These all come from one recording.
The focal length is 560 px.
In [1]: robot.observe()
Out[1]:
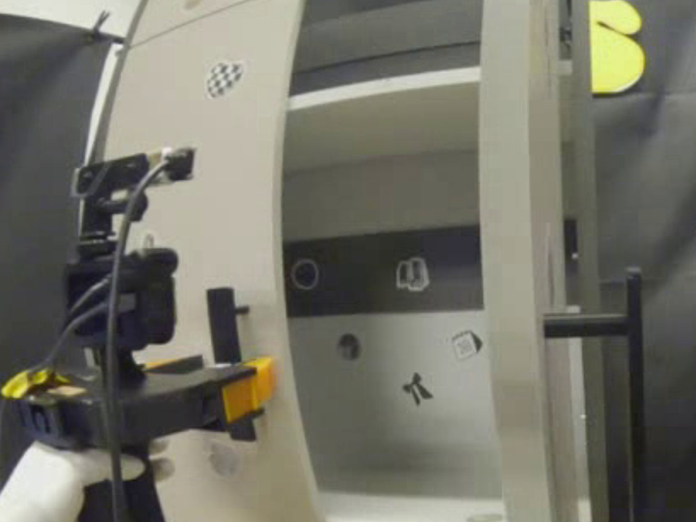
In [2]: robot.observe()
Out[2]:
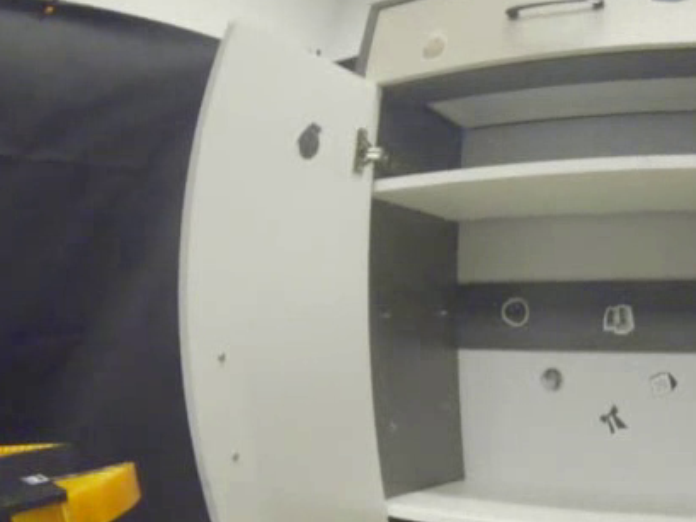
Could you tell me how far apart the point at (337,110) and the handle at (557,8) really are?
~0.285 metres
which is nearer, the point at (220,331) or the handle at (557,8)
the point at (220,331)
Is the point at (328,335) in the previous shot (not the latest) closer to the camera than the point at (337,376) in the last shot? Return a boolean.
false
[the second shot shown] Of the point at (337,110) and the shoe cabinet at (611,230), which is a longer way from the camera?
the shoe cabinet at (611,230)
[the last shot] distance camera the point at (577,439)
~0.769 metres
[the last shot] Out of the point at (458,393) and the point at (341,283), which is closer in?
the point at (341,283)
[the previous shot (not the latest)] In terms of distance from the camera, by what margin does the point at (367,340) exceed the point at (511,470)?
~0.649 metres
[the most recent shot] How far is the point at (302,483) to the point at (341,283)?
~0.247 metres
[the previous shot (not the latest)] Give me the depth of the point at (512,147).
~0.161 metres
